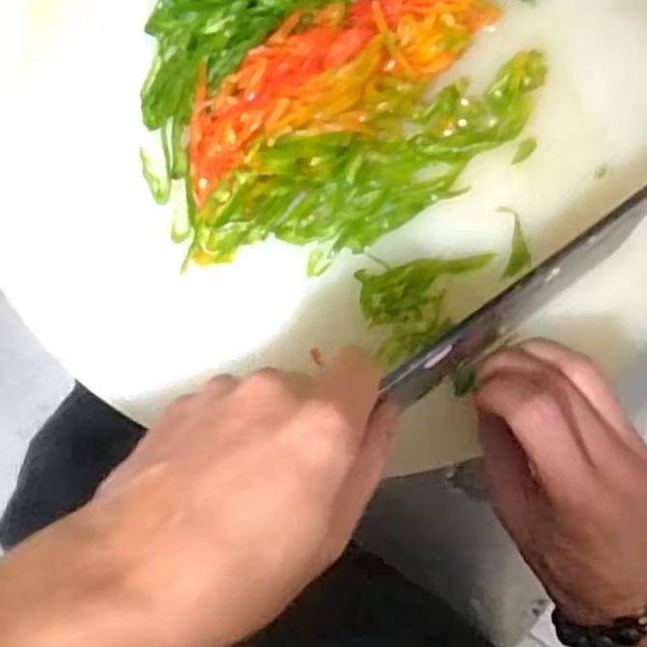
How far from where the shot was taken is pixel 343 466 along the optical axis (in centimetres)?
24.4

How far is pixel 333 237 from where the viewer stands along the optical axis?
14.67 inches

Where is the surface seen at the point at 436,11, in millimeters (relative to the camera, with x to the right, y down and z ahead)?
(58, -159, 354)

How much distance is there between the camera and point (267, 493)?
231 mm

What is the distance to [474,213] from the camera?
37.9cm

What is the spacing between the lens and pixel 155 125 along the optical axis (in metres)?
0.359

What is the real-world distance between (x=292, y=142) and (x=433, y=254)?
3.77 inches

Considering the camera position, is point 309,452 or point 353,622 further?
point 353,622

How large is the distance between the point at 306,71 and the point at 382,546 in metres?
0.399

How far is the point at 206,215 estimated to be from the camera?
0.367 metres

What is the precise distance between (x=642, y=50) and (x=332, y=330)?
0.221 metres

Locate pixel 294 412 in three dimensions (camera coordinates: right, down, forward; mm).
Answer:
(-10, 29, 242)

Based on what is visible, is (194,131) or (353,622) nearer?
(194,131)

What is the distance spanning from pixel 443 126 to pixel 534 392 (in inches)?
5.67

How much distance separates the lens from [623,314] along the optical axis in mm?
384

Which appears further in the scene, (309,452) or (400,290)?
(400,290)

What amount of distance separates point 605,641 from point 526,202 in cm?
20.9

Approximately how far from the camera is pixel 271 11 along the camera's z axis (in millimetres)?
345

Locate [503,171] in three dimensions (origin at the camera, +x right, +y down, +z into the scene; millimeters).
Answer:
(95, -81, 377)

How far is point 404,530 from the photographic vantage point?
23.67 inches

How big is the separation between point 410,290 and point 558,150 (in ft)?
0.353

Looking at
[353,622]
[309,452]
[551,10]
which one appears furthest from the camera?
[353,622]

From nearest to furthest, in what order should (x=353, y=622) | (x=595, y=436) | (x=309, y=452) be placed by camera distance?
(x=309, y=452)
(x=595, y=436)
(x=353, y=622)
